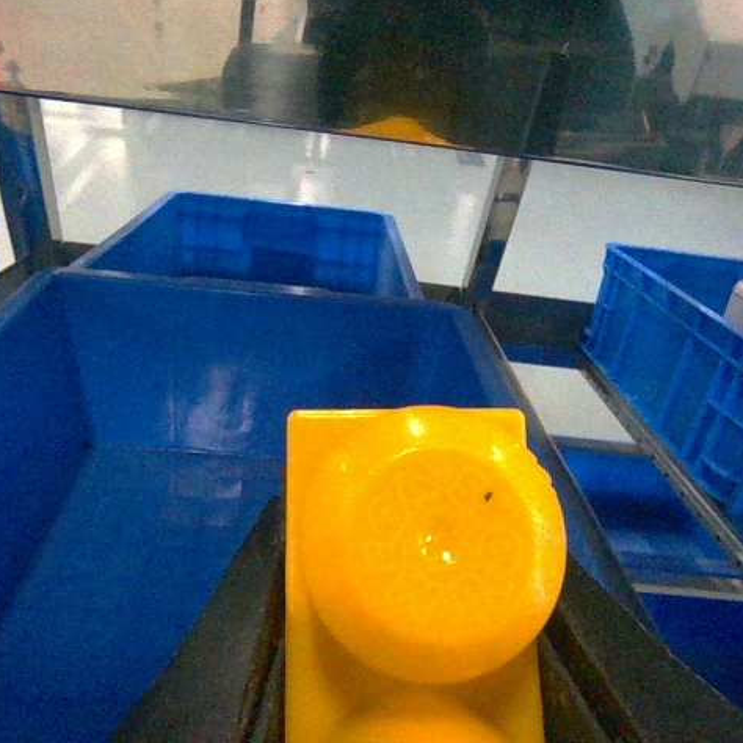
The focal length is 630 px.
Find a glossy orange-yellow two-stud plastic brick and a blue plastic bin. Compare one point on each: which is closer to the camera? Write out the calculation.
Glossy orange-yellow two-stud plastic brick: at (428, 530), depth: about 6.6 cm
Blue plastic bin: at (340, 250), depth: about 95.2 cm
Depths: 6.6 < 95.2
Closer to the camera: glossy orange-yellow two-stud plastic brick
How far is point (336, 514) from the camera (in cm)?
6.8
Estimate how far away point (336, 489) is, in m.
0.070
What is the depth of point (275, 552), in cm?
7.3
